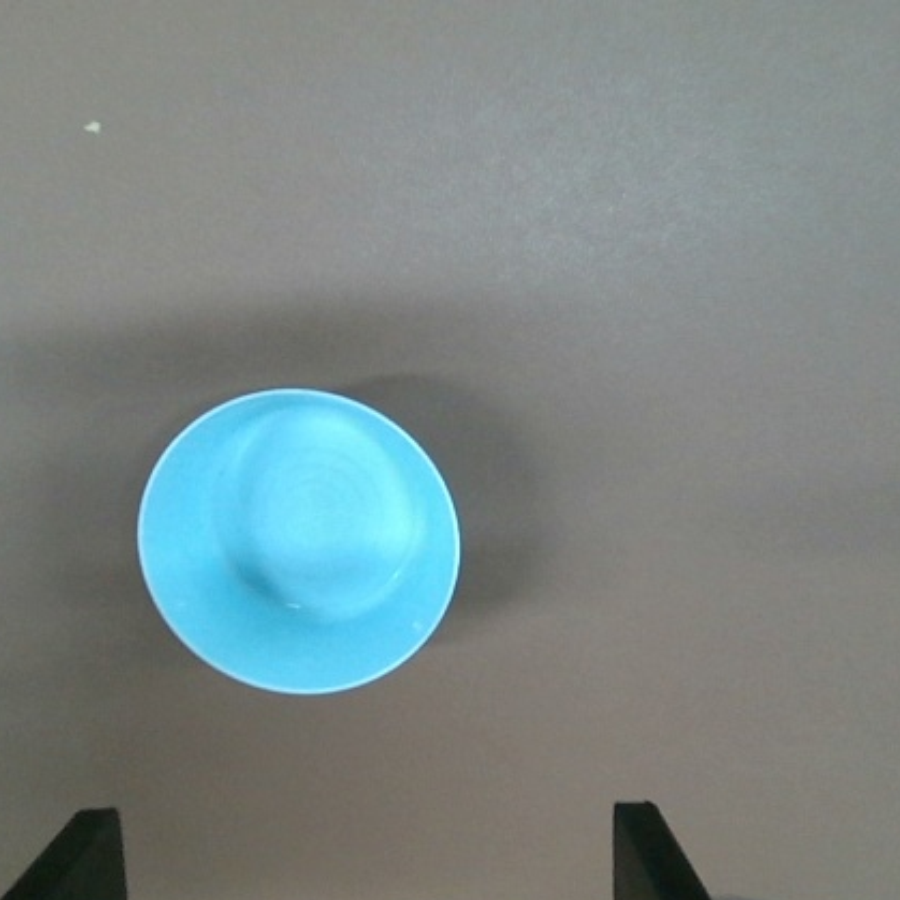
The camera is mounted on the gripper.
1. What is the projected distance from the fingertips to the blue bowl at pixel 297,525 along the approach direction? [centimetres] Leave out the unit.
19.3
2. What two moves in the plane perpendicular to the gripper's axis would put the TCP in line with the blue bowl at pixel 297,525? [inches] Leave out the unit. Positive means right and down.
(-1.6, -1.4)
